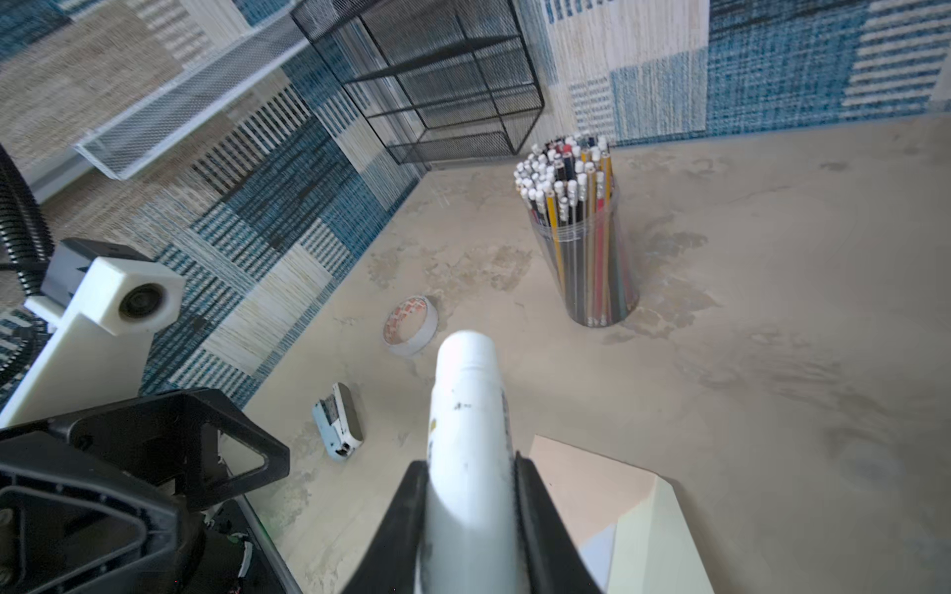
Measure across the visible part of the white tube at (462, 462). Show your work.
True size ≈ 2.2 cm
Opposite edges: (427, 462), (513, 462)
Size in pixels = 513 - 427 = 86 px
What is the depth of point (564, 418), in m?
0.345
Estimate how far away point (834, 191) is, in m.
0.357
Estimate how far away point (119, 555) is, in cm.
12.8
